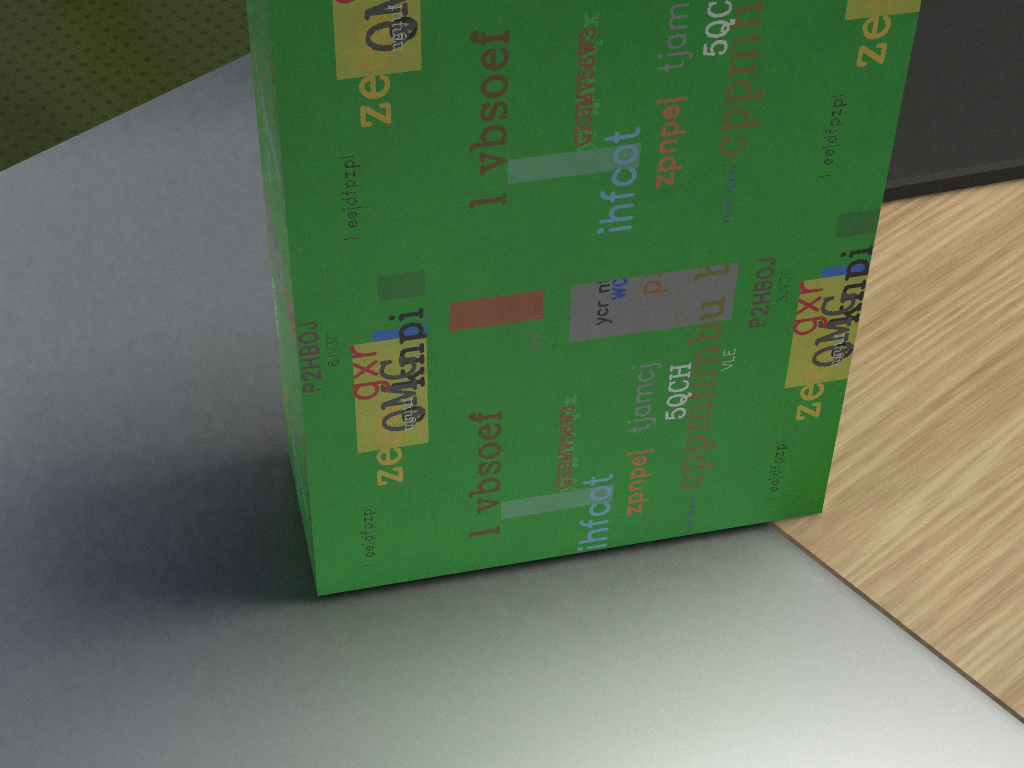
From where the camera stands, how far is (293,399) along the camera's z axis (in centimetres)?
52.9

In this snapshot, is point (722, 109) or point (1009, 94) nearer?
point (722, 109)

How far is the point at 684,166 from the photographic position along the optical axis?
0.471 metres

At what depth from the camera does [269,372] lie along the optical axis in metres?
0.623

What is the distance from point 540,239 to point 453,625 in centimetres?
13.0

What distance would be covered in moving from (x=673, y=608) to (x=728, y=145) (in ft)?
0.495

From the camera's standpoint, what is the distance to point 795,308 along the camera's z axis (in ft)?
1.689

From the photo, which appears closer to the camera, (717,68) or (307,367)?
(717,68)

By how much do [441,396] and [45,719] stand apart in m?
0.142

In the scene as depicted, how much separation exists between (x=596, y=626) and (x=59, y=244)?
0.817ft

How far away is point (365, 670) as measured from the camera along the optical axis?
1.760ft

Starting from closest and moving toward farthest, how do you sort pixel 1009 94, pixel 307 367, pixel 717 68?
pixel 717 68, pixel 307 367, pixel 1009 94

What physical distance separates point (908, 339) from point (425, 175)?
0.790 ft

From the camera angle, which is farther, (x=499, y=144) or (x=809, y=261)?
(x=809, y=261)

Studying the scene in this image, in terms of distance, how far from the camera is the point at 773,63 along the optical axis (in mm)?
455

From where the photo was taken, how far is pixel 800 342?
0.524 m

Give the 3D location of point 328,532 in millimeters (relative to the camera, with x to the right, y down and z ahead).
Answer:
(-52, 42, 534)

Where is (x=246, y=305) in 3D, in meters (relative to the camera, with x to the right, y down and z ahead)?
(-0.090, -0.027, 0.647)

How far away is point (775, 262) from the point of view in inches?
19.73

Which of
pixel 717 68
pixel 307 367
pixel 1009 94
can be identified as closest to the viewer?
pixel 717 68

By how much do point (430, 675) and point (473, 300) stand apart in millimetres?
116

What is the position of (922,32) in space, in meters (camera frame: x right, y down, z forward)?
(0.163, -0.139, 0.752)

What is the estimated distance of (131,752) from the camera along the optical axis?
0.515m
